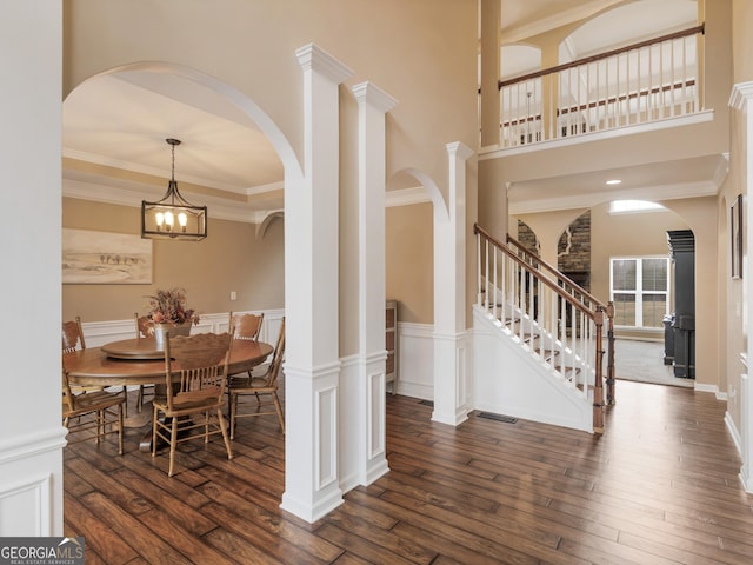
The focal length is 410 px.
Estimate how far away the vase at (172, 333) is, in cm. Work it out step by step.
Endpoints: (153, 333), (190, 333)
Actual size ≈ 34.3 cm
Apparent size = 190 − 153 = 37 px
Distance from the camera = focal length × actual size / apparent size = 410 × 34.3 / 37 = 380.1 cm
